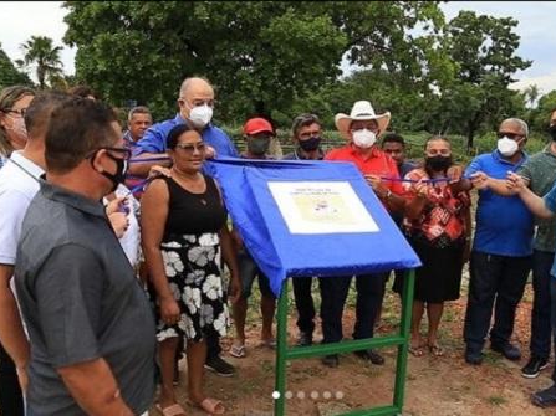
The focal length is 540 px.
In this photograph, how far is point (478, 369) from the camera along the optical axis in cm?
396

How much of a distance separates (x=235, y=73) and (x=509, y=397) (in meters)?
2.75

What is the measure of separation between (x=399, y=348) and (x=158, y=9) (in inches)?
85.1

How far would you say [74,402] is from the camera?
5.67 ft

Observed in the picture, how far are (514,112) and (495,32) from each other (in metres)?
35.5

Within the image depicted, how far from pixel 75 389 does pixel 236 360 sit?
98.7 inches

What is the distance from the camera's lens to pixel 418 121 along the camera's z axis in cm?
3293

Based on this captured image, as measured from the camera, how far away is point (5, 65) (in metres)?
28.8

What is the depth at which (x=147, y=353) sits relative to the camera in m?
1.85

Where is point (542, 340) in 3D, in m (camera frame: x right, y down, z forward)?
(1.92, 0.97, 3.85)

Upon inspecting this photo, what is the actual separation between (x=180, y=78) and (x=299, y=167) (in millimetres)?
864

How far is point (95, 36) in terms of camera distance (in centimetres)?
283

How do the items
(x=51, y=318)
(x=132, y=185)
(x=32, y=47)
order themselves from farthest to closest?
(x=32, y=47) → (x=132, y=185) → (x=51, y=318)

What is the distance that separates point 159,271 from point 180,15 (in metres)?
1.25

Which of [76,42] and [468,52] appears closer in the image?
[76,42]

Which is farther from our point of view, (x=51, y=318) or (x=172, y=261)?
(x=172, y=261)

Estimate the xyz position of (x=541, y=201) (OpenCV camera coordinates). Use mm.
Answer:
(1687, -40, 3396)

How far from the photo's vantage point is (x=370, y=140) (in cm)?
372

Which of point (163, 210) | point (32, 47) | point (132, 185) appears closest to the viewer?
point (163, 210)

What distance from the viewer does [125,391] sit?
1.81 m

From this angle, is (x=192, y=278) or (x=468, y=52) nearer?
(x=192, y=278)

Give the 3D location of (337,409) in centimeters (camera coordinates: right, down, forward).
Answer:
(37, 126, 339)

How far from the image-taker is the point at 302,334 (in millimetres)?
4230
